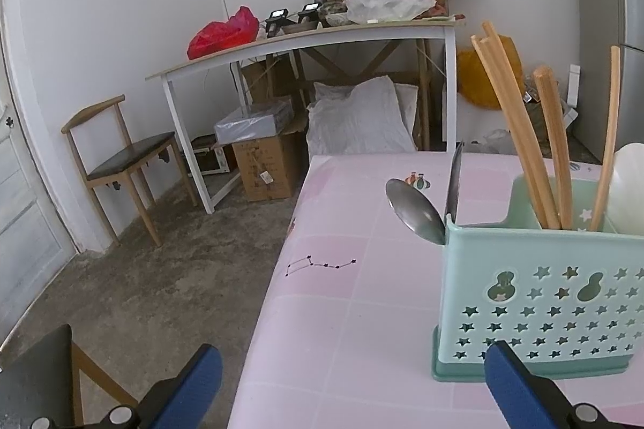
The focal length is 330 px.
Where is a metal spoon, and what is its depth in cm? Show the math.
Location: (410, 204)
Edge pixels: (404, 224), (429, 199)
Span in pixels = sqrt((429 - 404)**2 + (224 - 199)**2) = 35 px
Physical span ~ 1.9 cm
Distance from the camera = focal length * physical span / span in pixels = 330 * 1.9 / 35 = 17.9 cm
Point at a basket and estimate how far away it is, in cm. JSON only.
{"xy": [574, 300], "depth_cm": 15.9}
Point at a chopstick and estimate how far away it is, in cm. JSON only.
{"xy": [600, 201], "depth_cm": 18.0}
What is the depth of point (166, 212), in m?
1.592
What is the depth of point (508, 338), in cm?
19.7
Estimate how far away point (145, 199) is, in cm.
165.6
